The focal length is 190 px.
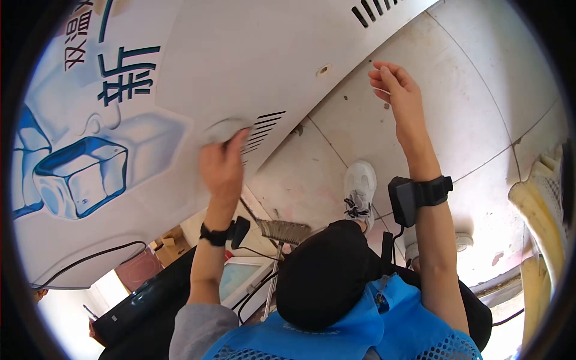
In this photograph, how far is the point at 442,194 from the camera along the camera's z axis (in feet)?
0.62

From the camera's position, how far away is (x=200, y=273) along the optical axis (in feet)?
1.00

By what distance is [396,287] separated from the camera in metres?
0.18

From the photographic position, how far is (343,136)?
0.51 m

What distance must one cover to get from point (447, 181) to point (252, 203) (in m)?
0.85

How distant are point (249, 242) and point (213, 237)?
2.785ft

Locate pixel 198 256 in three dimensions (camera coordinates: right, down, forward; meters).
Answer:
(-0.188, 0.141, 0.312)

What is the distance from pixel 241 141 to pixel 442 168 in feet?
1.57

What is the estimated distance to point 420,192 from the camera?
0.21 meters

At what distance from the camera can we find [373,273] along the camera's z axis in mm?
373

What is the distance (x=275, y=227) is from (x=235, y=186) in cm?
59.5

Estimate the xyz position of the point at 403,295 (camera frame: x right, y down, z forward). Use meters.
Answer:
(0.143, 0.142, 0.175)

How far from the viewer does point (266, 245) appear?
103.6 cm

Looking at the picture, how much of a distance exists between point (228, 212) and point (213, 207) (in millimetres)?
30

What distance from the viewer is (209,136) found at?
23.4 cm

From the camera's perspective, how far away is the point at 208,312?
19.1 centimetres

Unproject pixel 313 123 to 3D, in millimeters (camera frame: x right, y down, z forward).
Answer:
(66, -196, 554)
